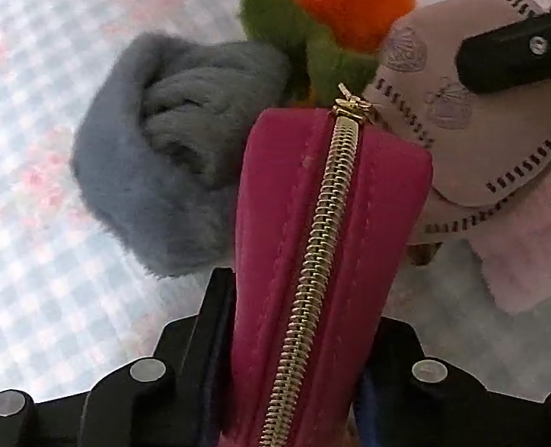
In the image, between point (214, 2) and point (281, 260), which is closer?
point (281, 260)

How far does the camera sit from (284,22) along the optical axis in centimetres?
13.0

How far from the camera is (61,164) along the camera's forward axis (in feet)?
0.545

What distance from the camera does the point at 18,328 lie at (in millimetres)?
148

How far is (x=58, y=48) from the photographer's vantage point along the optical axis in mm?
183

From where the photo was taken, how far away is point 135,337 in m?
0.145

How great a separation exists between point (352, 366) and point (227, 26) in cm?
14.8

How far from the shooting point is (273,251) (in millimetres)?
78

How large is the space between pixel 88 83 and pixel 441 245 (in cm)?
15.0

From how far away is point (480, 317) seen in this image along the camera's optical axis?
140mm

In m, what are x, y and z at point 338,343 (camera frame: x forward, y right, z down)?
(0.079, 0.011, 0.021)

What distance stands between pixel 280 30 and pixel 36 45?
0.129m

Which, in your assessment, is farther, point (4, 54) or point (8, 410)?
point (4, 54)

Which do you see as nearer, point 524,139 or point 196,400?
point 196,400

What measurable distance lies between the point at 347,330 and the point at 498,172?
73 millimetres

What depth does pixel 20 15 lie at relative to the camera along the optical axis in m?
0.193

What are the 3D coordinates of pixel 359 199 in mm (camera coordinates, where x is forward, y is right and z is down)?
(77, 14, -4)
